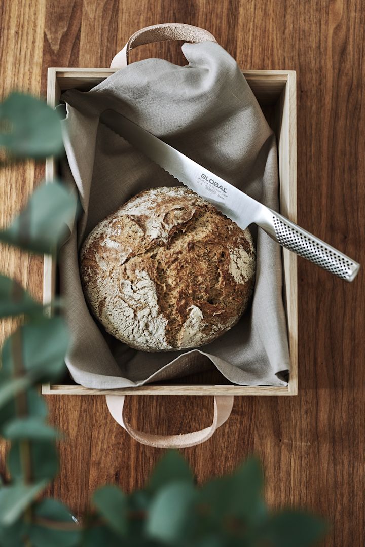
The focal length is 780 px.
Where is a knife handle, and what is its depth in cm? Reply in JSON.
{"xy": [308, 246], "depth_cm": 89.1}
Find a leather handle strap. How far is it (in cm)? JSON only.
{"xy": [172, 439], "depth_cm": 92.8}
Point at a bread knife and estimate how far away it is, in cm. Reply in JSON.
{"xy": [231, 199], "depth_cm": 93.7}
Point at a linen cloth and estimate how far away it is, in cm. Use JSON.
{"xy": [122, 172], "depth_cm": 99.6}
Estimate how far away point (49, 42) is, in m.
1.03
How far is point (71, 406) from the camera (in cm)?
100.3
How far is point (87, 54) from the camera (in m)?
1.03
